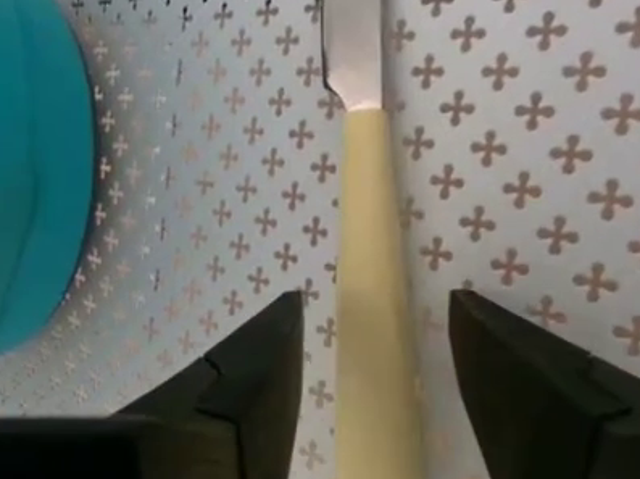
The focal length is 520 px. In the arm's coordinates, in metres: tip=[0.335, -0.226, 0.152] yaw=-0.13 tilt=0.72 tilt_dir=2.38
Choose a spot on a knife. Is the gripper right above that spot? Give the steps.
Knife: pixel (378, 407)
Going straight down, the gripper lands at: (376, 309)
Offset right in the image ≈ 0.001 m
Offset up in the image ≈ -0.020 m
Image right, in the arm's axes = (cos(yaw), sin(yaw)) = (cos(-0.13), sin(-0.13)) = (0.992, -0.130)
Image up, in the arm's axes = (-sin(yaw), cos(yaw)) = (0.130, 0.992)
Move = offset right × image right + offset up × image up = 0.001 × (0.992, -0.130) + (-0.020) × (0.130, 0.992) = (-0.002, -0.020) m
Goal = tip + move = (0.335, -0.226) + (-0.002, -0.020) = (0.333, -0.246) m
Length of the move = √((-0.002)² + (-0.020)²) = 0.02010 m
Lined up (within 0.02 m)? 0.02010 ≥ 0.02, so no
